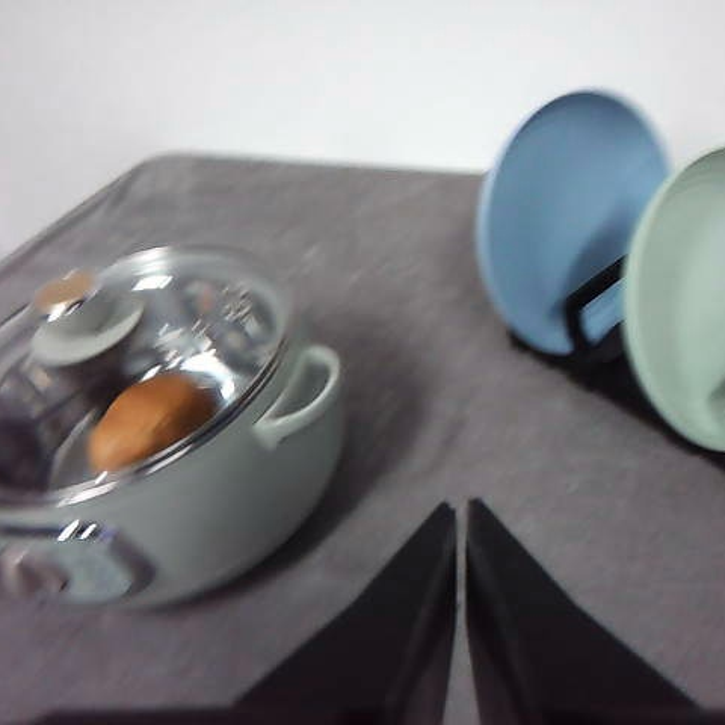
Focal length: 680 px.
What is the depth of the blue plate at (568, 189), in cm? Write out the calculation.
Physical span ≈ 18.5 cm
Opposite edges: (502, 314), (618, 100)
Span in the image = sqrt((618 - 502)^2 + (314 - 100)^2) = 243 px
Depth = focal length * physical span / span in the image = 680 * 18.5 / 243 = 51.8 cm
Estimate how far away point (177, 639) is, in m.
0.449
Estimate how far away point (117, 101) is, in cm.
104.6
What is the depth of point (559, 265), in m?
0.551
